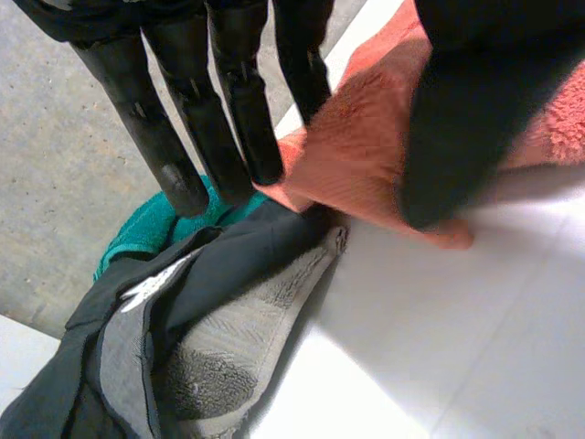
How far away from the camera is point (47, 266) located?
1.801 ft

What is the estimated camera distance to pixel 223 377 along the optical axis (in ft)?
0.607

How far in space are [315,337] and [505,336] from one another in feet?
0.299

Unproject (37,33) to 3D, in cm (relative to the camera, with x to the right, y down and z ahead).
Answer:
(-35.9, -26.5, 49.8)

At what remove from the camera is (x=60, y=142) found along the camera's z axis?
0.528 meters

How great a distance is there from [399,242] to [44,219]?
55.9 cm

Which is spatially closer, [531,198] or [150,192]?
[531,198]

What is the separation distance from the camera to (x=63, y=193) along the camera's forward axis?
540mm

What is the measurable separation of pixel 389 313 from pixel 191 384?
0.362 feet

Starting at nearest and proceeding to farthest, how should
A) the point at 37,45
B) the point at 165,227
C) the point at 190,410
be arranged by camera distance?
the point at 190,410 < the point at 165,227 < the point at 37,45

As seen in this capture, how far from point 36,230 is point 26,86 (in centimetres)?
20.8

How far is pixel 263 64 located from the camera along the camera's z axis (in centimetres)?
61.1

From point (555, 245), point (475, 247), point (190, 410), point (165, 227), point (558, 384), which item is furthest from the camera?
point (165, 227)

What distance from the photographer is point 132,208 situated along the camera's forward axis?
0.577 meters

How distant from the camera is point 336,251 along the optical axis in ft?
0.698

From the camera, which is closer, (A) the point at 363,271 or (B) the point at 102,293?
(A) the point at 363,271

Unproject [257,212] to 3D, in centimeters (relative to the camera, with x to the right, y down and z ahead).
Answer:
(-2.9, -0.8, 29.1)

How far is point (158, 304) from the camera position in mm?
202

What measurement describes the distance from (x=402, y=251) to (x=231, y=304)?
9.9 cm

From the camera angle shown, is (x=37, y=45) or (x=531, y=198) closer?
(x=531, y=198)

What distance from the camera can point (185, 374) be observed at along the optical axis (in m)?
0.190

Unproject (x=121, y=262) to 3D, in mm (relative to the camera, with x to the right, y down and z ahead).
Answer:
(-168, 39, 348)
